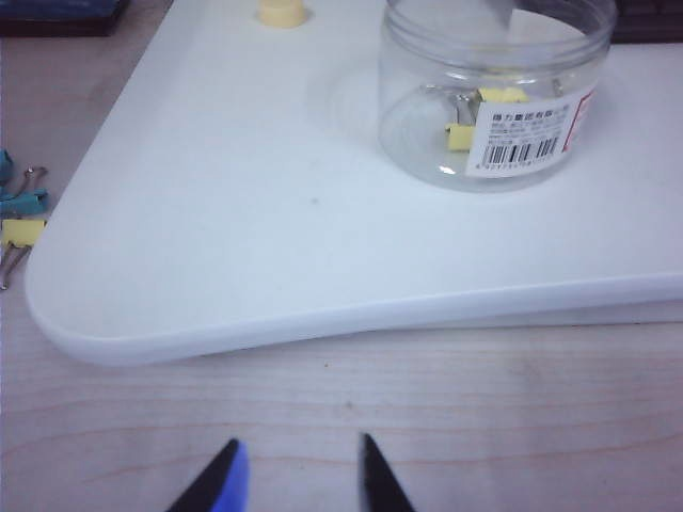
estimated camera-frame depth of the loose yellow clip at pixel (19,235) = 28.2 cm
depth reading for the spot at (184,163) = 24.0 cm
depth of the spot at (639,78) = 28.4 cm
